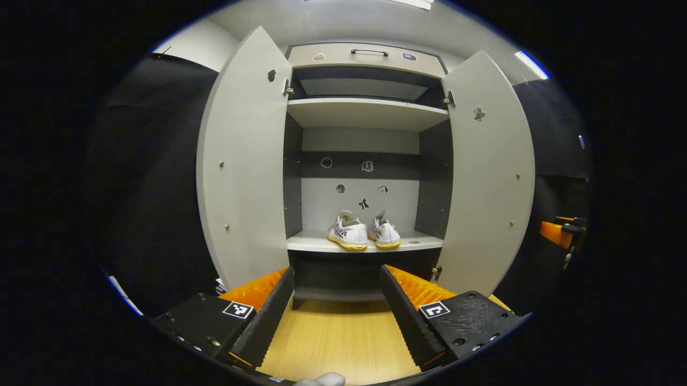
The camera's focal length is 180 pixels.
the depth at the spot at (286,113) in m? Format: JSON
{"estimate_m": 0.439}

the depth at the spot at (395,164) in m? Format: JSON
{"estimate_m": 0.667}

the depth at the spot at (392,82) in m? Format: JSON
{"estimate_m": 0.453}

